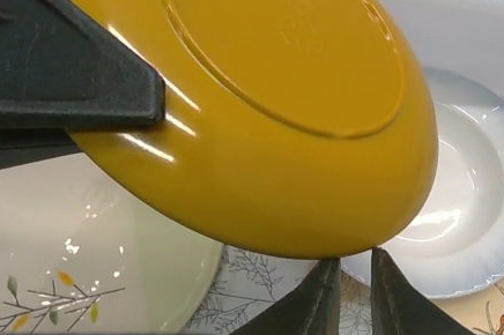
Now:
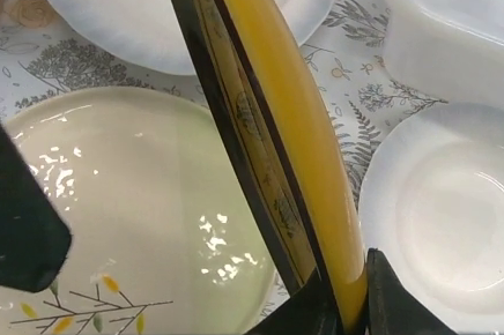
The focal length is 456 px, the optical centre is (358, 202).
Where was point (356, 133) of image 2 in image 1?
hidden
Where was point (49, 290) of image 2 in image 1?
[8, 291]
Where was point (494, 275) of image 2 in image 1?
[446, 223]
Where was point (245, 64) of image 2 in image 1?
moved
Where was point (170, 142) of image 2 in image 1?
hidden
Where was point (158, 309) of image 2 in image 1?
[111, 296]
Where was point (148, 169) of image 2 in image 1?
[100, 174]
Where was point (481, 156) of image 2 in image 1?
hidden
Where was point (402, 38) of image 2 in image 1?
hidden
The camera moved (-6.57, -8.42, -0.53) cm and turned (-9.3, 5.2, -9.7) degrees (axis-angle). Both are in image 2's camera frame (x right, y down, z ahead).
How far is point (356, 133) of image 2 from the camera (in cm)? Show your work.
In image 1: hidden, so can't triangulate
Depth by eye ≈ 35.4 cm
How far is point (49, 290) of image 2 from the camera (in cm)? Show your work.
In image 1: (8, 291)
Lens distortion: too large to triangulate
Depth by eye ≈ 28.0 cm
